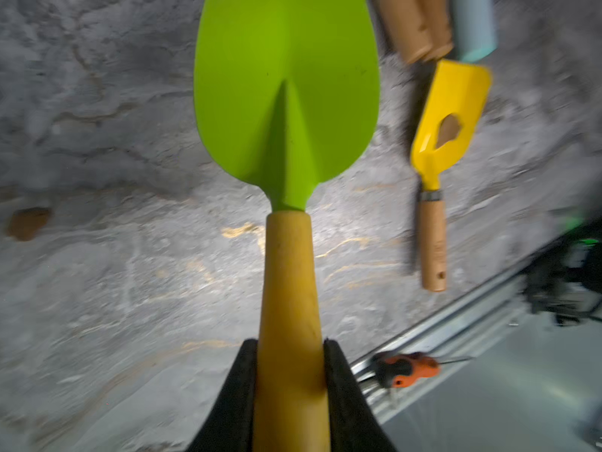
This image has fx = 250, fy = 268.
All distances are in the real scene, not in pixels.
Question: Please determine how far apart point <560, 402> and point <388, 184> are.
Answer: 53.7cm

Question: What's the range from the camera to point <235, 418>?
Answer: 5.8cm

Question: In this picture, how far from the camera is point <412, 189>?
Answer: 24.8cm

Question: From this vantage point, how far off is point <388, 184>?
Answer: 23.6cm

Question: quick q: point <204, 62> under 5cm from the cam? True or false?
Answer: false

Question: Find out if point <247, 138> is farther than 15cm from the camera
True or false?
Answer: false

